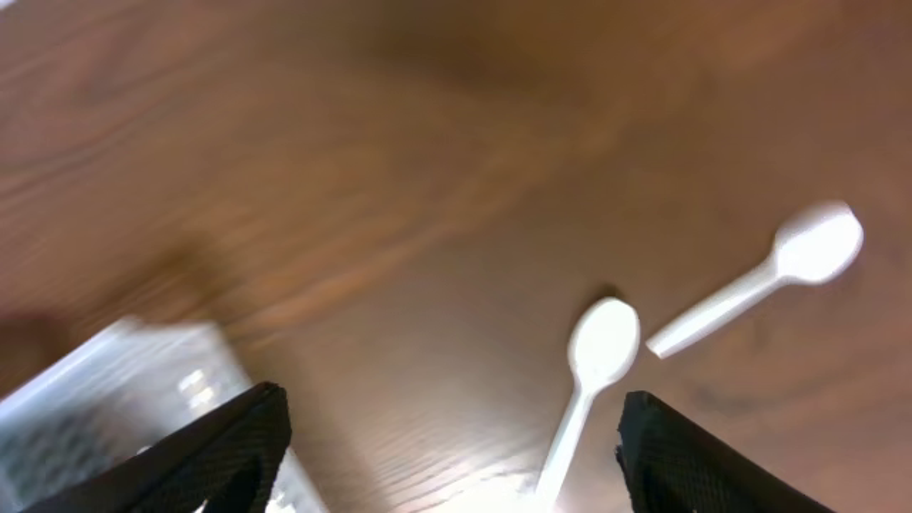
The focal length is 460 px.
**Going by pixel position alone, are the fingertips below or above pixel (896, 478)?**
Above

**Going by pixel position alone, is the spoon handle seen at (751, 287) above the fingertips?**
Yes

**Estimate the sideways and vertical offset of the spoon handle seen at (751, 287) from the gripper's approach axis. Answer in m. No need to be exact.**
Right 0.21 metres, down 0.08 metres

